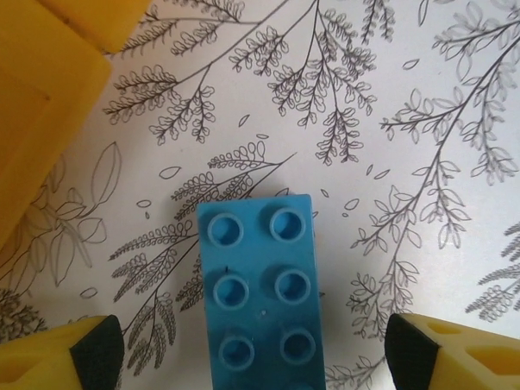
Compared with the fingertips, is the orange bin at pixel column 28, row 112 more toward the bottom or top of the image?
top
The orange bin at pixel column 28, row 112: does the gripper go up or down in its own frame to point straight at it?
up
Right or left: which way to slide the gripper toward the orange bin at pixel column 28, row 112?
left
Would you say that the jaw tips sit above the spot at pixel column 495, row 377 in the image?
yes
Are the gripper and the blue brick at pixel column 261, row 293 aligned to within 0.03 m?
yes
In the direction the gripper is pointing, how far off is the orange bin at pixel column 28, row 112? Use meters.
approximately 0.005 m
